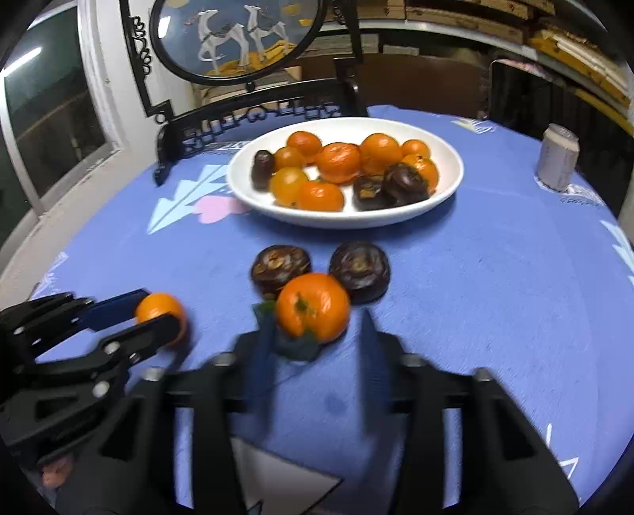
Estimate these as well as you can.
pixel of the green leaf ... (295,345)
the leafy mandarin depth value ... 0.12 metres
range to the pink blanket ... no pink blanket in view
